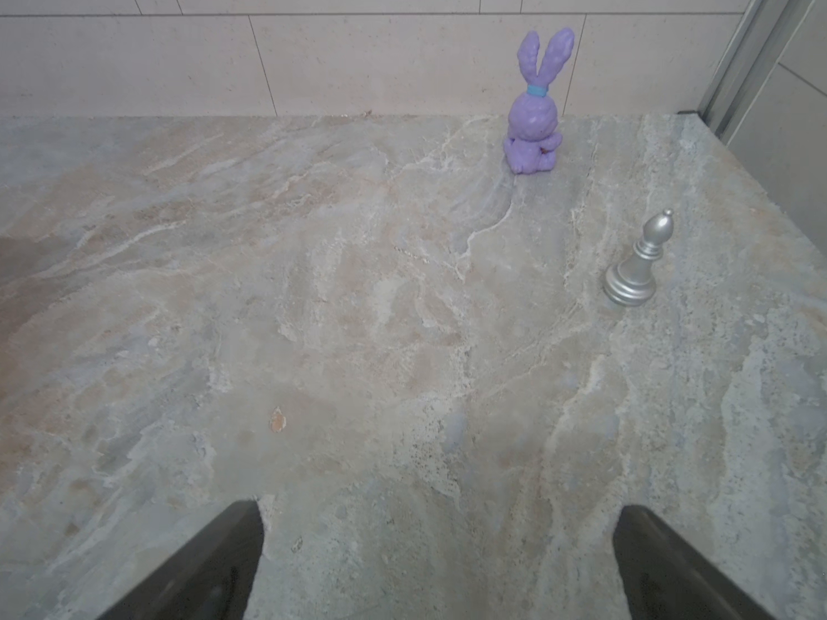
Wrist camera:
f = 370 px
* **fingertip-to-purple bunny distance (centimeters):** 26.3
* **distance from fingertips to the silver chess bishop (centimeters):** 17.7
